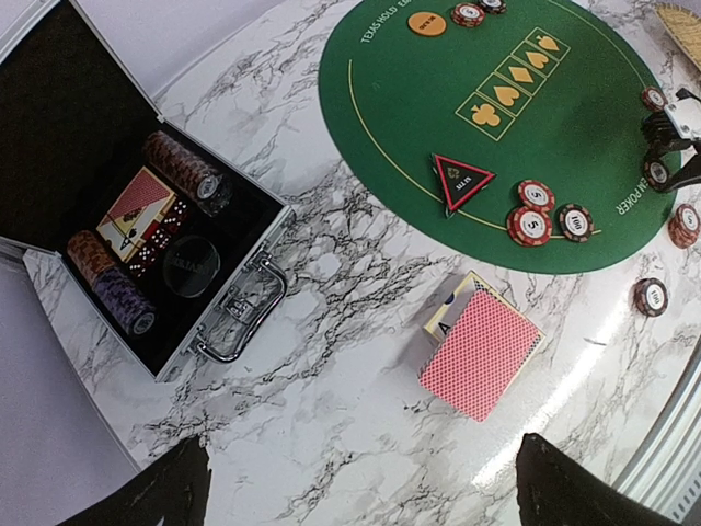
The range from the camera to pixel (213, 174) is 0.329 m.
From the viewpoint of this photo, pixel (629, 388) is 0.288 m away.
In this image, the depth of pixel (642, 226) is roughly 0.322 m.
The scene depth at pixel (231, 422) is 0.311 m.
